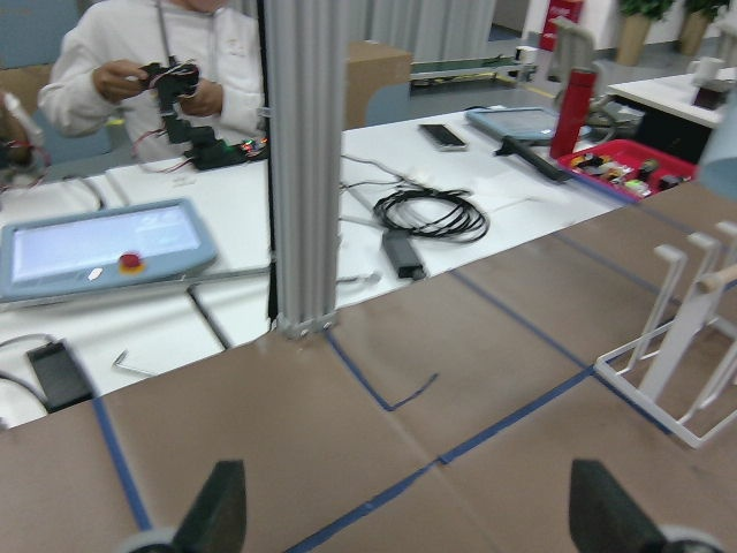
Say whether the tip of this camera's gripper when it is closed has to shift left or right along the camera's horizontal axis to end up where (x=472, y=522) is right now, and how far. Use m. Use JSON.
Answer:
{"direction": "right", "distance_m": 0.076}

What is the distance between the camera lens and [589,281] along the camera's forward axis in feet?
2.574

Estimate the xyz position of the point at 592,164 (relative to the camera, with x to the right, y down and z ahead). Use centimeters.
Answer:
(53.0, -27.5, 128.1)

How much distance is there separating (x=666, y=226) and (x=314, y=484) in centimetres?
79.7

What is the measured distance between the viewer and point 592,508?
0.131 m

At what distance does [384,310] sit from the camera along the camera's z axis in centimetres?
68.5

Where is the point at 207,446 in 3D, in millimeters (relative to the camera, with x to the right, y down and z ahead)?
(-153, 157, 500)

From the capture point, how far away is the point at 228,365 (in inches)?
22.86

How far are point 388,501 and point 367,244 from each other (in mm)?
540

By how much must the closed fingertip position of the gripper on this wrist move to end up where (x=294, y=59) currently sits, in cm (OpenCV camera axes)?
(-7.4, -23.4, 26.9)

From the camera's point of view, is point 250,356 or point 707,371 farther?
point 707,371

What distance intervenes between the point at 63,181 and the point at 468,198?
0.805 metres

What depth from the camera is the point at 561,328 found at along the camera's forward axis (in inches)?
27.21

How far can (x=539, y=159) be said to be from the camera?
1271mm

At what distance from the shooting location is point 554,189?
1.216 metres

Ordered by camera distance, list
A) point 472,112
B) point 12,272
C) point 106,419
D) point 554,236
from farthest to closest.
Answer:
1. point 472,112
2. point 554,236
3. point 12,272
4. point 106,419

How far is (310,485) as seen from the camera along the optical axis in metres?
0.479

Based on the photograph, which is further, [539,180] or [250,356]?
[539,180]

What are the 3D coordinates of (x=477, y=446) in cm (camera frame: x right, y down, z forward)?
(10.5, 16.6, 53.0)

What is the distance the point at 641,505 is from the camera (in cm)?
49.4

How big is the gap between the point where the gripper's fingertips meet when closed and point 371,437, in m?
0.379

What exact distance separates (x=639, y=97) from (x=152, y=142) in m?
1.712

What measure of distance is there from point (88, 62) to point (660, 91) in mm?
1951

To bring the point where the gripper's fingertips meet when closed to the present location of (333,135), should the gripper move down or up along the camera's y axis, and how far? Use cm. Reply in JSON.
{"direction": "up", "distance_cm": 19.0}

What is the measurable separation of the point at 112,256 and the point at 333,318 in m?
0.385

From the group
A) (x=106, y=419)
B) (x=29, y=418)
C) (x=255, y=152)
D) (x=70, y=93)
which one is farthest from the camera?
(x=70, y=93)

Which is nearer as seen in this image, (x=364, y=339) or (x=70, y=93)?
(x=364, y=339)
